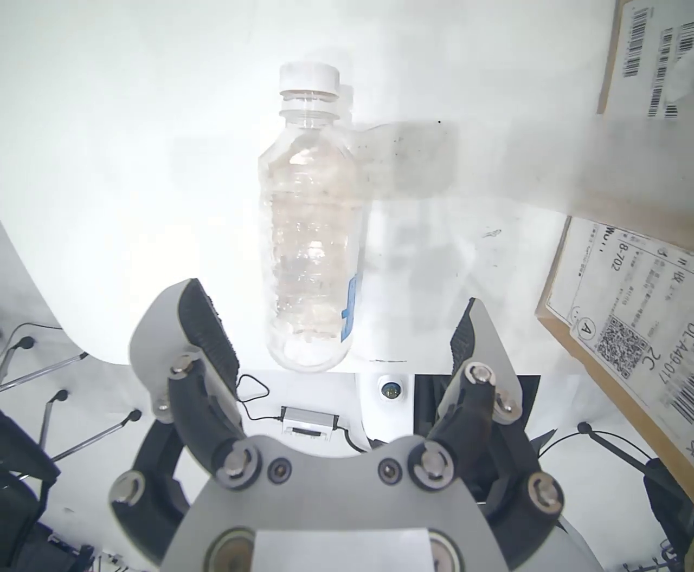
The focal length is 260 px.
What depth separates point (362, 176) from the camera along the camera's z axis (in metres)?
0.17

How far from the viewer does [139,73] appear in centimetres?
15.0

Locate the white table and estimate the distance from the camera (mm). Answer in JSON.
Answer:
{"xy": [136, 161], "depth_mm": 178}

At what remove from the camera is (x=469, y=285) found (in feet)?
0.69

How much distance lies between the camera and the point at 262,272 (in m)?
0.21

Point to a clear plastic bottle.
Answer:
(310, 238)

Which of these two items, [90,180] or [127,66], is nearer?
[127,66]

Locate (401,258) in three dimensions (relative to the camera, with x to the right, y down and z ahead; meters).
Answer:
(0.050, -0.023, 0.203)

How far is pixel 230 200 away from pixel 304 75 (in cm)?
10.4

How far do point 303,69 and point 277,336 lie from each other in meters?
0.16

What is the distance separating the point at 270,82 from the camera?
0.494 ft

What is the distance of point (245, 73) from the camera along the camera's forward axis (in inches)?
5.86

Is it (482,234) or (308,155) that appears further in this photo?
(482,234)

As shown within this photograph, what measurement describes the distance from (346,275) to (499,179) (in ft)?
0.40

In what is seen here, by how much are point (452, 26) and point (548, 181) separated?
0.11 metres

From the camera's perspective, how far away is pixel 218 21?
0.14 m

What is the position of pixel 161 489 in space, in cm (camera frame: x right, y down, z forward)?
(-5.1, 5.8, 6.9)

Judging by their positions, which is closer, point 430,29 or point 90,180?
point 430,29

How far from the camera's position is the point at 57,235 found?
211 millimetres
